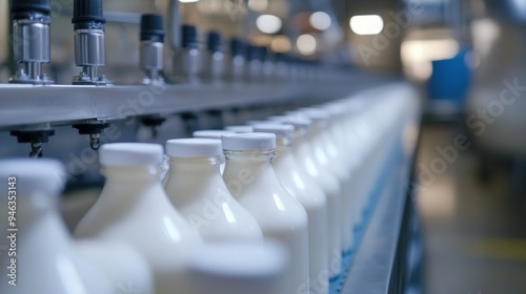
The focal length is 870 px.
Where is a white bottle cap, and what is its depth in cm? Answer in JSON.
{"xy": [130, 154], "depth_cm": 66.2}
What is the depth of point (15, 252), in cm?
60.0
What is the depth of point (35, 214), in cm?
59.9
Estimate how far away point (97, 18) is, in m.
0.843
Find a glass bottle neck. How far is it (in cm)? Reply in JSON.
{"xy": [132, 173], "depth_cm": 67.6}
